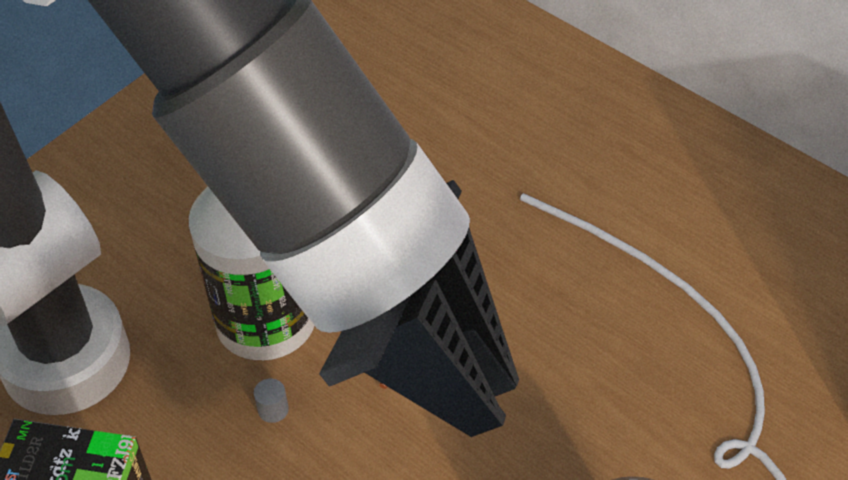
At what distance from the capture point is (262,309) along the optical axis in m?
0.884

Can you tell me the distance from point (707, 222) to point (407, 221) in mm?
572

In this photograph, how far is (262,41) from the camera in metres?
0.422

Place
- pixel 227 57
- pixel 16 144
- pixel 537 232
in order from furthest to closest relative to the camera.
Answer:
pixel 537 232 → pixel 16 144 → pixel 227 57

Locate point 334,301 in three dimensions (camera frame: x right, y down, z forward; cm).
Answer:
(-2.7, 1.9, 44.9)

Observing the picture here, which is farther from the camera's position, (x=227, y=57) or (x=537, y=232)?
(x=537, y=232)

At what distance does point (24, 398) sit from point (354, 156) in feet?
1.717

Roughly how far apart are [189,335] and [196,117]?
529mm

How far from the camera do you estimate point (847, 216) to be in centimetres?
97.9

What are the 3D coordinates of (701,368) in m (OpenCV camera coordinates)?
(0.172, 0.080, 0.908)

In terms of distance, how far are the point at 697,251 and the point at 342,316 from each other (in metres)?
0.554

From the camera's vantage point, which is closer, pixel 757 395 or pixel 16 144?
pixel 16 144

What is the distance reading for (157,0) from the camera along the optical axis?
0.417 meters

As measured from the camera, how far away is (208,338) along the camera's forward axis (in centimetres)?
93.7

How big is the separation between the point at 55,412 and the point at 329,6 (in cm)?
39.8

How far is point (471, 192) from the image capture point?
100.5 cm

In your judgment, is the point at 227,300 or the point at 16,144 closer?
the point at 16,144

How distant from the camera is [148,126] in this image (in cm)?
105.7

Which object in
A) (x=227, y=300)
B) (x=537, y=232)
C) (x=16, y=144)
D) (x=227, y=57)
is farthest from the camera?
(x=537, y=232)

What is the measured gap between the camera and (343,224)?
44.0cm

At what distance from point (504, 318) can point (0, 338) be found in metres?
0.314

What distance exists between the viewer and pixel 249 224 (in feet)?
1.466

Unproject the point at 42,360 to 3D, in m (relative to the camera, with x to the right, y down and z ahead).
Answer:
(-0.230, 0.073, 0.885)
